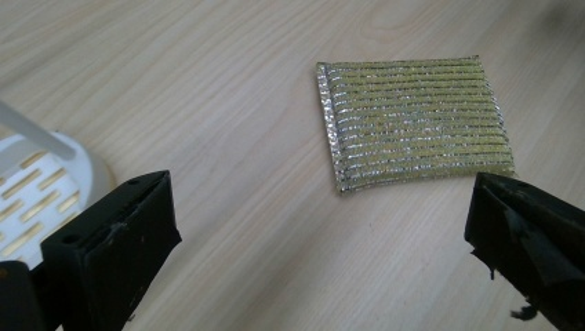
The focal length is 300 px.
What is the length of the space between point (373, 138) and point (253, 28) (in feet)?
0.410

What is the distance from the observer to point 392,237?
0.186 m

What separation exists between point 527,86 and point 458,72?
2.26 inches

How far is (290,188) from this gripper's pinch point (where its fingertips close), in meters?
0.078

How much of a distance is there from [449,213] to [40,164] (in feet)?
0.819

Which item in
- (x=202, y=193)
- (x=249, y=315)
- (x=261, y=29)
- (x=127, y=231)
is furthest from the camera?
(x=261, y=29)

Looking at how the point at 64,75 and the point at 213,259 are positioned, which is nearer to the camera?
the point at 213,259

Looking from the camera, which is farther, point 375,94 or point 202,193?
point 375,94

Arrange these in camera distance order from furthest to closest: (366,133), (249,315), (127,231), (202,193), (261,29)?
(261,29) → (366,133) → (202,193) → (249,315) → (127,231)

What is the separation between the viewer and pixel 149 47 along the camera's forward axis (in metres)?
0.217

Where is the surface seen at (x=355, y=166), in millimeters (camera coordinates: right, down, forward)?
(41, 0, 199)

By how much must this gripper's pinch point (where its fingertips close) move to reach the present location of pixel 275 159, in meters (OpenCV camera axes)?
(-0.021, -0.012, 0.083)

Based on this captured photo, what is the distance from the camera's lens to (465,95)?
0.226 metres

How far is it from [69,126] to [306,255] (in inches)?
6.77

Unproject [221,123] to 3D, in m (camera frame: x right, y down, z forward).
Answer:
(-0.048, -0.028, 0.201)

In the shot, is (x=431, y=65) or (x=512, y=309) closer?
(x=512, y=309)

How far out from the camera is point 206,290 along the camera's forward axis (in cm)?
16.7

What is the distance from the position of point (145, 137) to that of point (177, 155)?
2.5 cm

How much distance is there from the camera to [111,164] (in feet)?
0.607

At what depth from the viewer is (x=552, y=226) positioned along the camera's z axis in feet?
0.208

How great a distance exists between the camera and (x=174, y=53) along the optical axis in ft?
0.710

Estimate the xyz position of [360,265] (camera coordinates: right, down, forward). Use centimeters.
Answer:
(4.1, 6.0, 17.8)

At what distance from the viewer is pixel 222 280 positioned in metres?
0.169

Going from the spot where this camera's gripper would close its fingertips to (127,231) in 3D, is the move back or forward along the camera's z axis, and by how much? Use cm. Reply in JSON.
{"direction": "back", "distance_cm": 4.6}

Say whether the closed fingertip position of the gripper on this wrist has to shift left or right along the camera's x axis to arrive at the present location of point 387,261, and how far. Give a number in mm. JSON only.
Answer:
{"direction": "right", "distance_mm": 47}

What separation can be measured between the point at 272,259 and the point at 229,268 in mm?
25

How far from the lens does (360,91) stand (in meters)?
0.219
